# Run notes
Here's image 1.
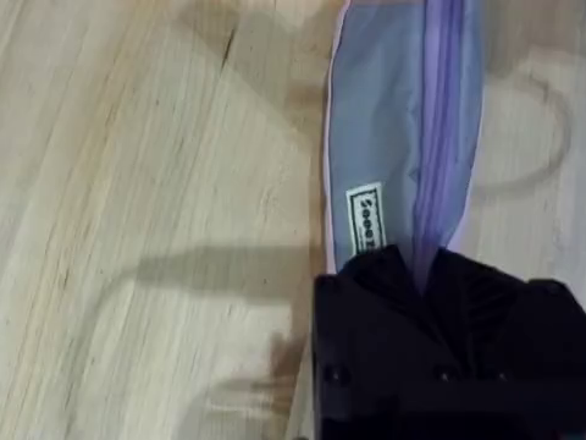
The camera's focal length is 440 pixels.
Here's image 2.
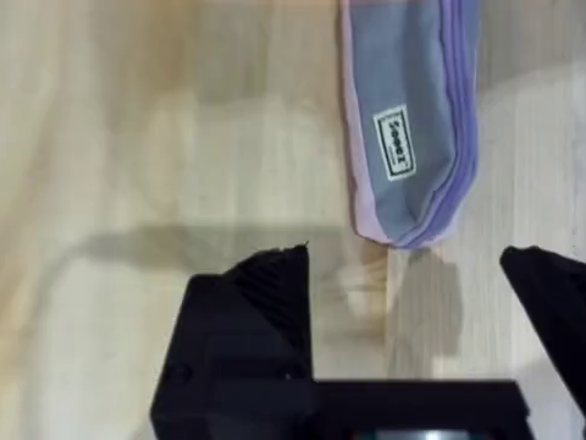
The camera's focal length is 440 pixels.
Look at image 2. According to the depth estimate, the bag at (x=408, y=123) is 24.7 cm from the camera.
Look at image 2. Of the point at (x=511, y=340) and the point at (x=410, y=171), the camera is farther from the point at (x=511, y=340).
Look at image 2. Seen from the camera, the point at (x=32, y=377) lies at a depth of 28.3 cm.
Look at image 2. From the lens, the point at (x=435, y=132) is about 23.6 cm away.
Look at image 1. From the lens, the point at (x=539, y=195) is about 27.7 cm away.
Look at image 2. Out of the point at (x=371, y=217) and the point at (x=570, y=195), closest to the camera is the point at (x=371, y=217).
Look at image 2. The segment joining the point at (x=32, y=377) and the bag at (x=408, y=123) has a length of 27.7 cm.
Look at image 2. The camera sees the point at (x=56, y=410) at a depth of 28.3 cm.
